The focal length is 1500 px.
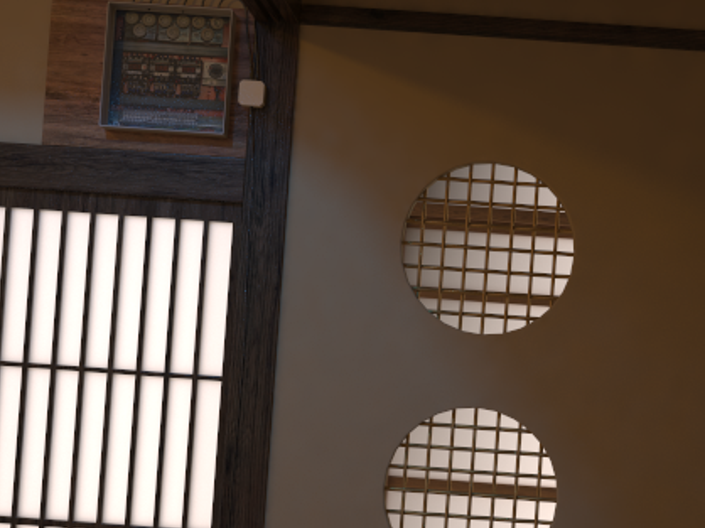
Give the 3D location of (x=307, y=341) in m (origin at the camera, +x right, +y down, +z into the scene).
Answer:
(-0.11, 0.19, 3.64)

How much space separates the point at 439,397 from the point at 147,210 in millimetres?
846

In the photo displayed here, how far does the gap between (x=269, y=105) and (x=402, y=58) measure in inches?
13.5

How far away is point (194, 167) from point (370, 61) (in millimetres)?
497

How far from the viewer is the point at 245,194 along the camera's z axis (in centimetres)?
367

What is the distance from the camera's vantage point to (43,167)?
373 cm

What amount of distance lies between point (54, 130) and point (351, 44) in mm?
750

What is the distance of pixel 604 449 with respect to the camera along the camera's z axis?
3.54 m

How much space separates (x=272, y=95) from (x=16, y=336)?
2.36m

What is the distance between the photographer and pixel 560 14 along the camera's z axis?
363 centimetres

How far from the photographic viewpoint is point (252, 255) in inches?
144

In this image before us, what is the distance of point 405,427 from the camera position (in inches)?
142

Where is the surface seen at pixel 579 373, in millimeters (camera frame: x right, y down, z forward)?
(546, 263, 3562)

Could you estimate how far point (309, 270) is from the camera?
365 centimetres

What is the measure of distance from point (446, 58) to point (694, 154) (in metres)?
0.64

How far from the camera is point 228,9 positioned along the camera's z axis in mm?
3658

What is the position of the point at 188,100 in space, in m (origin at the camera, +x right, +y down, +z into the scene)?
(-0.39, -0.39, 3.70)

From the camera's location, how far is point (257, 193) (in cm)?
367
